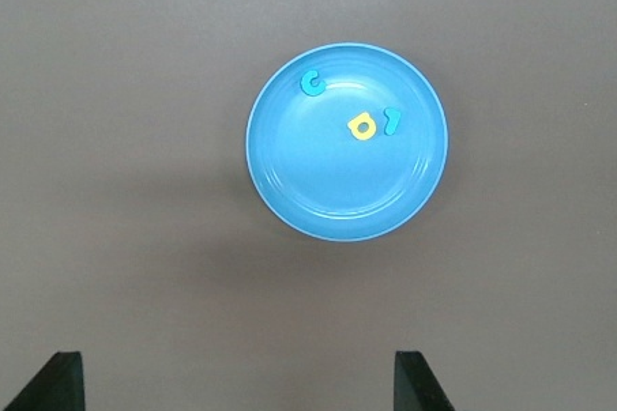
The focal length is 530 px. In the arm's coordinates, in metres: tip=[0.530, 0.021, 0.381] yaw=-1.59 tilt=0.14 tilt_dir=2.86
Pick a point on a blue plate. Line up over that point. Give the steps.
Blue plate: at (346, 134)
Going straight down, the gripper lands at: (277, 141)
Gap right in the picture ≈ 0.070 m
Gap up in the picture ≈ 0.005 m
Picture right, in the arm's axes = (cos(yaw), sin(yaw)) = (cos(-1.59), sin(-1.59)) = (-0.019, -1.000)
Picture up, in the arm's axes = (-sin(yaw), cos(yaw)) = (1.000, -0.019)
Move = gap right × picture right + gap up × picture up = 0.070 × (-0.019, -1.000) + 0.005 × (1.000, -0.019) = (0.004, -0.070) m
Target = tip + move = (0.530, 0.021) + (0.004, -0.070) = (0.534, -0.049) m
Length of the move = √(0.004² + (-0.070)²) = 0.070 m
Already lined up (within 0.02 m)? 0.070 ≥ 0.02, so no
